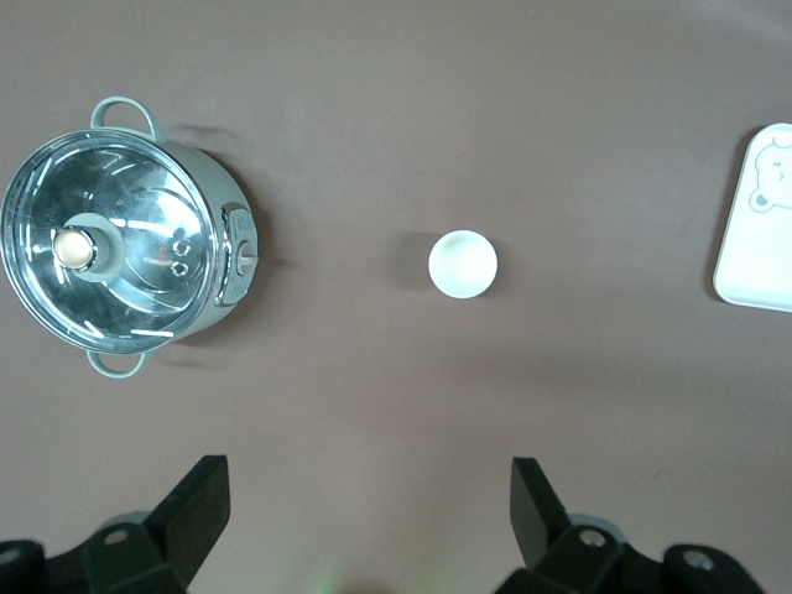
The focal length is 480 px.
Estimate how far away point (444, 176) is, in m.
0.61
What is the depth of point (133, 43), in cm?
60.7
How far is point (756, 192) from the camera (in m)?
0.59
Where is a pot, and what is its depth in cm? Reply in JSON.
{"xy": [83, 266], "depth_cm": 46.4}
